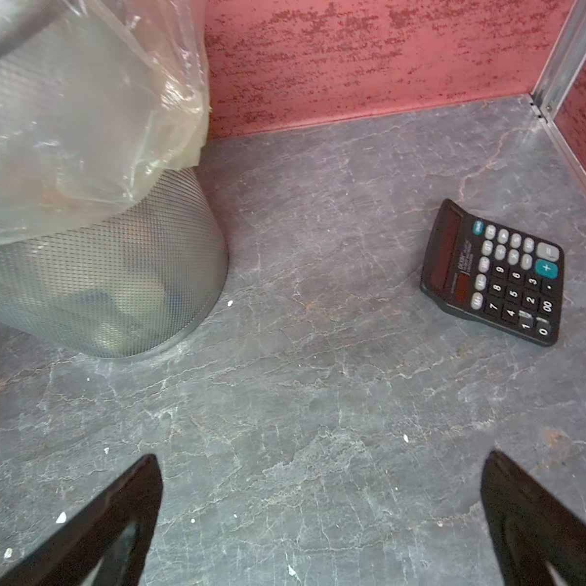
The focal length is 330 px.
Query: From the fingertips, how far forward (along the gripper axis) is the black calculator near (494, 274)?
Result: Approximately 9.9 inches.
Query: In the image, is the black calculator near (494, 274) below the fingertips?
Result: No.
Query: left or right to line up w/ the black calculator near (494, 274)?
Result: My answer: right.
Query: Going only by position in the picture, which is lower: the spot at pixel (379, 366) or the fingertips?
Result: The fingertips are lower in the picture.
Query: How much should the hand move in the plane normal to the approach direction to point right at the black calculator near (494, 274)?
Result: Shift 7.5 inches to the right and 2.3 inches down.
